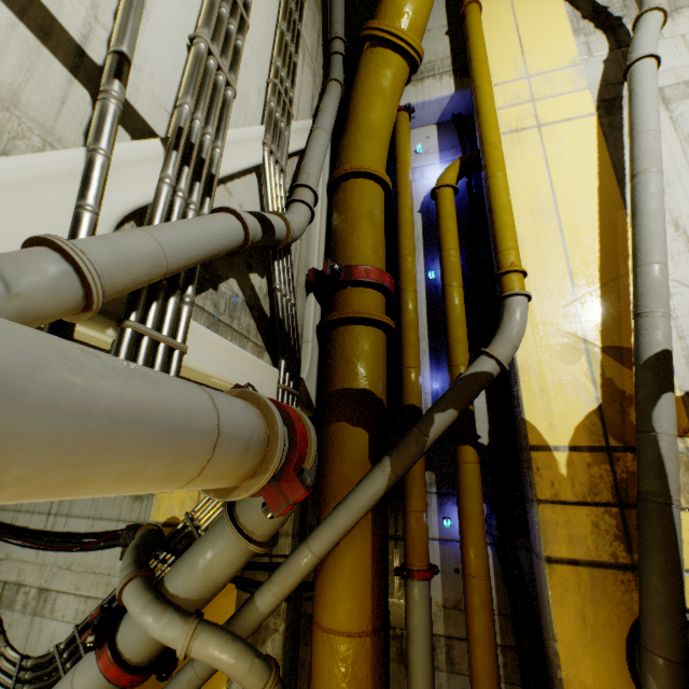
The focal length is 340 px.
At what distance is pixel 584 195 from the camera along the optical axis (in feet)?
13.2

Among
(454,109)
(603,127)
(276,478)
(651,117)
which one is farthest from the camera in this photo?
(454,109)

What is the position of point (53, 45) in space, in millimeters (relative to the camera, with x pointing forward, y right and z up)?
(1549, -1309, 1343)

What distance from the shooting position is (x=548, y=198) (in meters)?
4.13

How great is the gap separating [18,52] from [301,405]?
3.07 m

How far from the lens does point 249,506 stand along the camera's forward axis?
10.2 feet

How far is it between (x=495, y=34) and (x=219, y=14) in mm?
4734

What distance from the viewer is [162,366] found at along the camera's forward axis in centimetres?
184

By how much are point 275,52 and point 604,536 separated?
18.6 ft

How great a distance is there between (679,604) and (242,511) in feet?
11.0

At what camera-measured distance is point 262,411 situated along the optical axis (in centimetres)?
207

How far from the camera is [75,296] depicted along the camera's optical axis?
3.96ft

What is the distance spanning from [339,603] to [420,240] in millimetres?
4401

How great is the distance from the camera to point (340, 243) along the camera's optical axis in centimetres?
447

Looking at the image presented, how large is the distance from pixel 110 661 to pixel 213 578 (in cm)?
107

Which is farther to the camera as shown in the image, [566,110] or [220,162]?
[566,110]

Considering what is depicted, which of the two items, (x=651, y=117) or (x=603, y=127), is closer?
(x=651, y=117)

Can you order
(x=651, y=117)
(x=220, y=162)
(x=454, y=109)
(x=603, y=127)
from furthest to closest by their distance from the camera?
(x=454, y=109)
(x=603, y=127)
(x=651, y=117)
(x=220, y=162)

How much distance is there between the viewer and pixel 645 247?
10.3ft

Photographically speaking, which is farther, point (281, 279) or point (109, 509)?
point (109, 509)

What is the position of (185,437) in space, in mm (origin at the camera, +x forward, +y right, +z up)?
(1370, -632, -370)

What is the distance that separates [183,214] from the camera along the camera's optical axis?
82.1 inches

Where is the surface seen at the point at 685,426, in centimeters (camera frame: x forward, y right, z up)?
(305, 302, -73)
